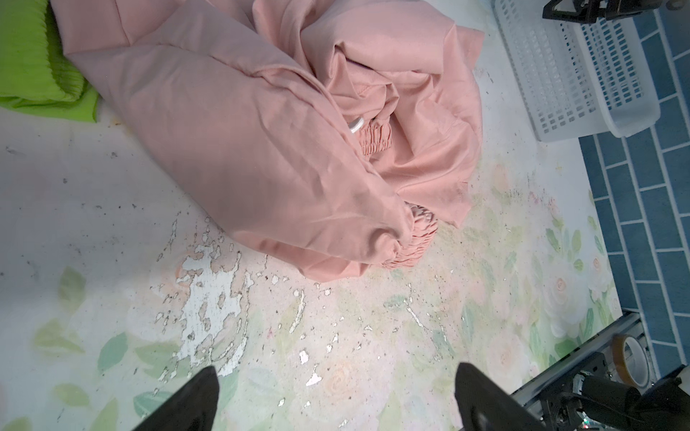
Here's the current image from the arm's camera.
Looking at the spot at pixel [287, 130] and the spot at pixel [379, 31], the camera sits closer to the spot at pixel [287, 130].
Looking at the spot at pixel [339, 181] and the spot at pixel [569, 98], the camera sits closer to the spot at pixel [339, 181].
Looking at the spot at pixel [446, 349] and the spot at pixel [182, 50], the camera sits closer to the spot at pixel [182, 50].
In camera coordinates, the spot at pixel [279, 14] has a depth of 195 millimeters.
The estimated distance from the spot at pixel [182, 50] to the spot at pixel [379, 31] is 138 millimeters.
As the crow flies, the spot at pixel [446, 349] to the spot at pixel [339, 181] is 277 millimeters.
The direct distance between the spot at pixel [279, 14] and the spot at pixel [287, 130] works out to 116 millimeters.
